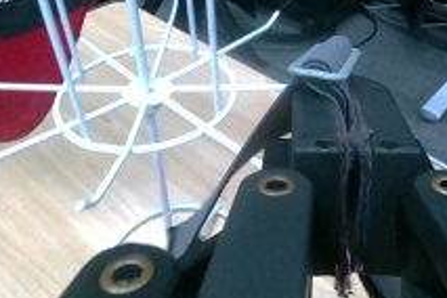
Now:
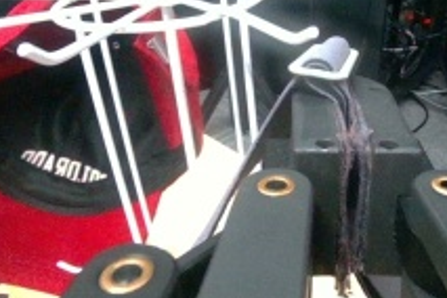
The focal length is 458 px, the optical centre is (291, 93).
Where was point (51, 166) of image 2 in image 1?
out of view
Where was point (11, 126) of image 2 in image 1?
out of view
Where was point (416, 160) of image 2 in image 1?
on the gripper
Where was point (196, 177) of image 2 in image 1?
[133, 50]
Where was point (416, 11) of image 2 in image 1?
out of view
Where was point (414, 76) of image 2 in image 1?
out of view
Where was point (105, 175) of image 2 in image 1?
out of view
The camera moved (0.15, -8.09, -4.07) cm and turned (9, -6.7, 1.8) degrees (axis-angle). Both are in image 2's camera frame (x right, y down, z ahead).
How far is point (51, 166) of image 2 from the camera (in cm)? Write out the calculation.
Match in image 1: out of view, so can't triangulate
Depth by eye ≈ 38.8 cm
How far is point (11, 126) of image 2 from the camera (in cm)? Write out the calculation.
Match in image 1: out of view, so can't triangulate
Depth by eye ≈ 37.5 cm
